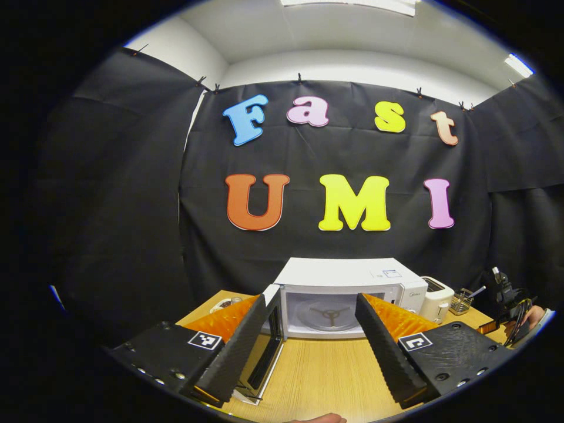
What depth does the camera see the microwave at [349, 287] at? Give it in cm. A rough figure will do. 40 centimetres or so.
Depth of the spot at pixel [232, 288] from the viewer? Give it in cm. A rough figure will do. Depth: 87 centimetres.
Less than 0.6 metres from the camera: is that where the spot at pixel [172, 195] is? no
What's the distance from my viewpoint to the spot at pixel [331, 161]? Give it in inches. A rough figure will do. Approximately 33 inches.
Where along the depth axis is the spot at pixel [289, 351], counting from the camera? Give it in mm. The spot at pixel [289, 351] sits about 390 millimetres away.
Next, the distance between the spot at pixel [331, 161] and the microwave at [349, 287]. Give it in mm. ~664 millimetres
